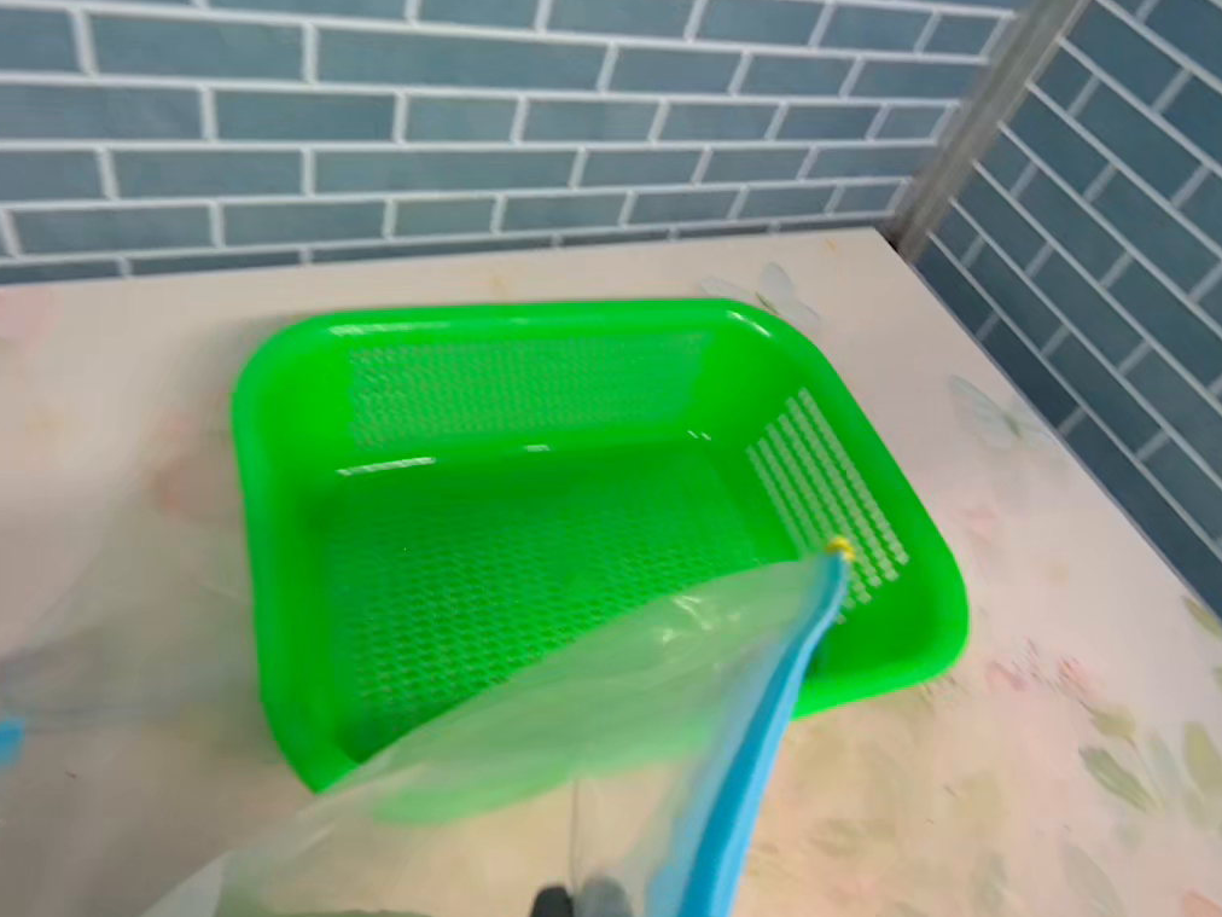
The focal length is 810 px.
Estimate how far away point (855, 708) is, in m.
0.512
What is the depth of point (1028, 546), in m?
0.654
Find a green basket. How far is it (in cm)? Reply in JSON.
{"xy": [504, 470], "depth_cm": 53.9}
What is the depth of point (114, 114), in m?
0.493
